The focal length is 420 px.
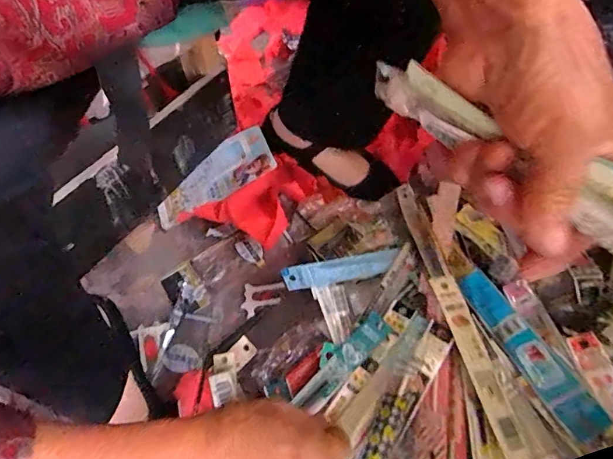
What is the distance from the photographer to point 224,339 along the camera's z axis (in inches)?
19.59

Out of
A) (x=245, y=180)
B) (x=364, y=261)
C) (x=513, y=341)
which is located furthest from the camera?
(x=245, y=180)

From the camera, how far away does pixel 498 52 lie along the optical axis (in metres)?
0.179

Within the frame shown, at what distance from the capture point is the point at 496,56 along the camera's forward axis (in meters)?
0.181

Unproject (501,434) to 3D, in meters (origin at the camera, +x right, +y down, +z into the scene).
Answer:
(0.165, 0.176, 0.380)

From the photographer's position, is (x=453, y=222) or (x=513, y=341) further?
(x=453, y=222)

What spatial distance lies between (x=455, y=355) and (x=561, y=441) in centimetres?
10.2

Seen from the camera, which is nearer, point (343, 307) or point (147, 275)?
point (343, 307)

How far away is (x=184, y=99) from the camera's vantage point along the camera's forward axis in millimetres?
471

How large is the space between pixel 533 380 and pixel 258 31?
27.27 inches

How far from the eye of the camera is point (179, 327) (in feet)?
1.632

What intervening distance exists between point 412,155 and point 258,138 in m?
0.221

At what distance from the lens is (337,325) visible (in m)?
0.446

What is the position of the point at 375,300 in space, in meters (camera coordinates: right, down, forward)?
(0.074, 0.079, 0.478)

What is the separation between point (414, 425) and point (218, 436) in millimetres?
197

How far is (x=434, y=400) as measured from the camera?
400mm

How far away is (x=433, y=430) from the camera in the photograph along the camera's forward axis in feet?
1.254

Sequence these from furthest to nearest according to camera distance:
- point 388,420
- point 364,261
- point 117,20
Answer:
point 364,261
point 388,420
point 117,20

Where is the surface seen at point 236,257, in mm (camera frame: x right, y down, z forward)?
(-93, 36, 543)

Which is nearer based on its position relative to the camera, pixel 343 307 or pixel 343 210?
pixel 343 307

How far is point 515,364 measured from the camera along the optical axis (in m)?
0.423

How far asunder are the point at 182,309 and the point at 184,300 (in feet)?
0.038

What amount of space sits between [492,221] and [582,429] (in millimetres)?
220
